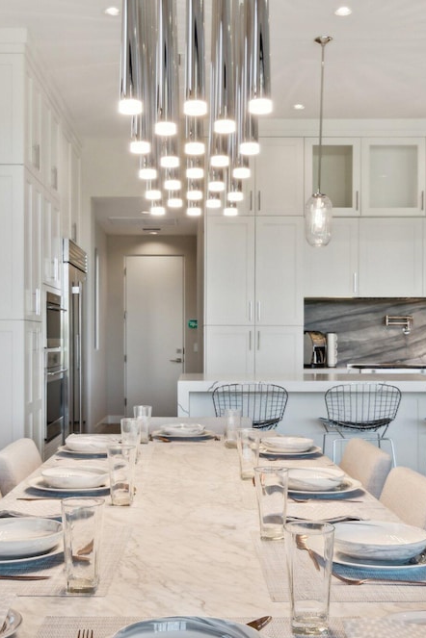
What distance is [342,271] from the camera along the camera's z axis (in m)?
6.24

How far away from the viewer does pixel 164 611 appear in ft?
3.68

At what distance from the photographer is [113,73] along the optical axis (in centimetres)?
483

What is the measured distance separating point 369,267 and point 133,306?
3.96 metres

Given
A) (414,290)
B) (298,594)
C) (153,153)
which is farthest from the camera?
(414,290)

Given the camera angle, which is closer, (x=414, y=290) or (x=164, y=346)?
(x=414, y=290)

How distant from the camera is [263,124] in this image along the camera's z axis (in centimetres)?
608

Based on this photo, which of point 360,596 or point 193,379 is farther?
point 193,379

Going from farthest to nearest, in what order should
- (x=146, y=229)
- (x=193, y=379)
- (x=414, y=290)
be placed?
(x=146, y=229), (x=414, y=290), (x=193, y=379)

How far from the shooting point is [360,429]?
4.20 meters

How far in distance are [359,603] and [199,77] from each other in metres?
1.11

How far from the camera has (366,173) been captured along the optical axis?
20.3ft

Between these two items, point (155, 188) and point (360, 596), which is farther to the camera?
point (155, 188)

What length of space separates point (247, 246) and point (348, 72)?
177 centimetres

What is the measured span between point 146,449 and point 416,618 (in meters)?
1.59

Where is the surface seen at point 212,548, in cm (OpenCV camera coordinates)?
(0, 43, 144)

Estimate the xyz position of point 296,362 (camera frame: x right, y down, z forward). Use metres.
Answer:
(0.68, 0.35, 6.17)

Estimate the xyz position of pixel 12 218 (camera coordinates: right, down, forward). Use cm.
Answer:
(-113, -57, 420)

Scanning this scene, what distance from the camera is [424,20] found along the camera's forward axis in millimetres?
3864

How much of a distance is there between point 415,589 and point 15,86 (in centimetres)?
369

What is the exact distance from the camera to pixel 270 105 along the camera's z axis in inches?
64.5

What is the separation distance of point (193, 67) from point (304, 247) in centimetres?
461

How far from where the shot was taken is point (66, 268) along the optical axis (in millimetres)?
5697
